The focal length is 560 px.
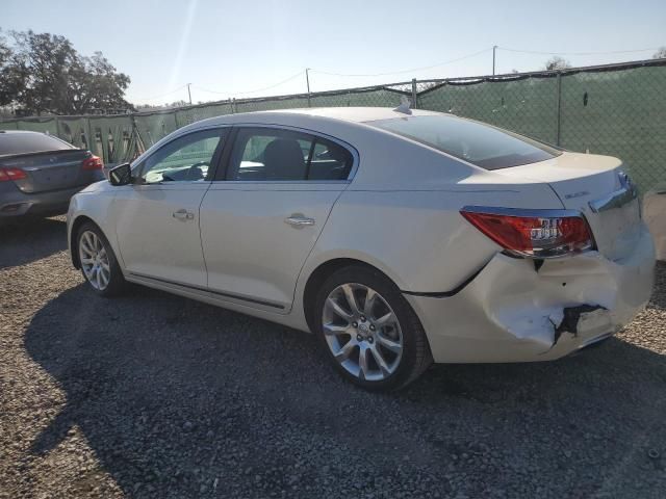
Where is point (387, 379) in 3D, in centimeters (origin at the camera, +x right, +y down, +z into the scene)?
(30, 71, 303)

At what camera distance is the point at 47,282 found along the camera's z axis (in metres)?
5.65

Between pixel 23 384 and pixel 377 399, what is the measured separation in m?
2.20

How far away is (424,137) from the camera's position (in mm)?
3164

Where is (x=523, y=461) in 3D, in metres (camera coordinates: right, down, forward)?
(0.85, 0.94, 2.48)

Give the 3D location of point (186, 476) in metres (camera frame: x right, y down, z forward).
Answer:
(-0.65, 1.02, 2.51)

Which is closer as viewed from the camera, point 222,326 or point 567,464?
point 567,464

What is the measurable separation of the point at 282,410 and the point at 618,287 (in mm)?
1816

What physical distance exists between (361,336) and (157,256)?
6.27ft

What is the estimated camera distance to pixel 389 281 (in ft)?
9.41

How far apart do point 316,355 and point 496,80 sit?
16.8ft

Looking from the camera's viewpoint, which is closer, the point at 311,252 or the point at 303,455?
the point at 303,455

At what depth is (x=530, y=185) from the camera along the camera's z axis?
255 cm

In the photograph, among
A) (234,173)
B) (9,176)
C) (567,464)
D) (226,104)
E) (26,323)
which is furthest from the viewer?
(226,104)

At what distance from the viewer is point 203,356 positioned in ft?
12.3

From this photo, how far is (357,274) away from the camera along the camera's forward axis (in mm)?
2980

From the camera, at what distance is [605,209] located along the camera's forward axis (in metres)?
2.68

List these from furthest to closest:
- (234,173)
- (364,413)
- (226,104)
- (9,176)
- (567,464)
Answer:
1. (226,104)
2. (9,176)
3. (234,173)
4. (364,413)
5. (567,464)

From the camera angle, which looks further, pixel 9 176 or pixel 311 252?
pixel 9 176

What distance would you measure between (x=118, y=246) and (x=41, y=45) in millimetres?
59505

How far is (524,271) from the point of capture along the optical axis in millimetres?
2504

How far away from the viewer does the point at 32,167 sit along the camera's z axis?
748 cm

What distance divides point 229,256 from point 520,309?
189 cm
